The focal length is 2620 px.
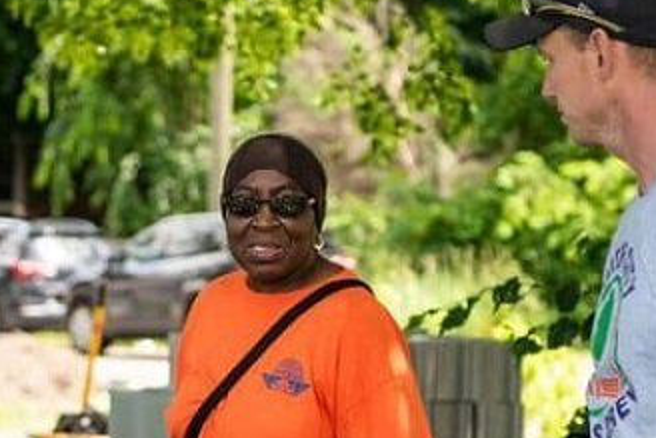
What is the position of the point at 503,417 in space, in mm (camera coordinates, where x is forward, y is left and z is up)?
(8353, -556, -630)

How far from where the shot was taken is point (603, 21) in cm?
367

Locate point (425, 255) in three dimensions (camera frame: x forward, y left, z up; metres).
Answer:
(24.98, -0.92, -0.34)

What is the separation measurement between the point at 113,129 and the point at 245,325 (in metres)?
38.5

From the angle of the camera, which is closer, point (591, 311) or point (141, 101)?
point (591, 311)

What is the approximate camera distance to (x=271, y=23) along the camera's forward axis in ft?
41.8

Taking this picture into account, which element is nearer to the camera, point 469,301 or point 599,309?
point 599,309

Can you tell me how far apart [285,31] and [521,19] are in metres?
9.04

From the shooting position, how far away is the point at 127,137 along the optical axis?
4395 centimetres

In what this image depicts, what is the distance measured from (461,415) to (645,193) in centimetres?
467

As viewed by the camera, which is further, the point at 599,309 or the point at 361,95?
the point at 361,95

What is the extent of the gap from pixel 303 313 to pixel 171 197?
40.3 m

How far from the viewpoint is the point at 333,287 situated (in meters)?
4.53

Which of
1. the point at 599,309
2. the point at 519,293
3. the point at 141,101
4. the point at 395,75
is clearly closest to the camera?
the point at 599,309

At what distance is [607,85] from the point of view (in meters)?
3.68

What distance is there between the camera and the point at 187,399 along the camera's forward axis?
15.1 ft

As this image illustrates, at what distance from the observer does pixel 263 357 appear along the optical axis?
14.7ft

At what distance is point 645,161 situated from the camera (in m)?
3.64

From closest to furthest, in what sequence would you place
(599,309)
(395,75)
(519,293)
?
(599,309) < (519,293) < (395,75)

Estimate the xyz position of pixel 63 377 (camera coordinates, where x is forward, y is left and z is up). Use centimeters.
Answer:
(2290, 233, -139)

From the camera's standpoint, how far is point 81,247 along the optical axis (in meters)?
34.4

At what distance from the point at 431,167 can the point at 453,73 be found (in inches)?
899

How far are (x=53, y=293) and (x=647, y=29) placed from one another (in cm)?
3028
